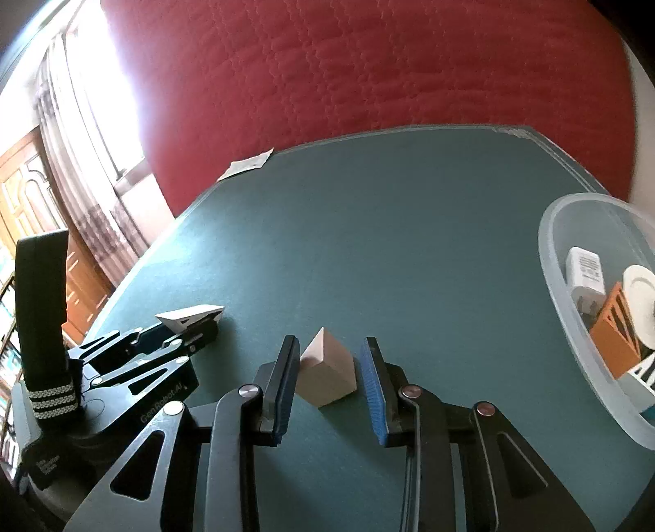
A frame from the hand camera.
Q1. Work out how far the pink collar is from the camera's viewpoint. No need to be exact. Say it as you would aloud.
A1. no pink collar in this image

Q2. What distance is the spot at column 455, row 174 from the camera at? No need to be exact. Say it as you would aloud.
A2. twenty-six centimetres

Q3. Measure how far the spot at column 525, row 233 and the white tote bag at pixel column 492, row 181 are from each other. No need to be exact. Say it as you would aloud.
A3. not in the image

Q4. What's the distance to the pale wooden prism-shaped block from the camera position? No need to be exact. Say it as you would aloud.
A4. eleven centimetres

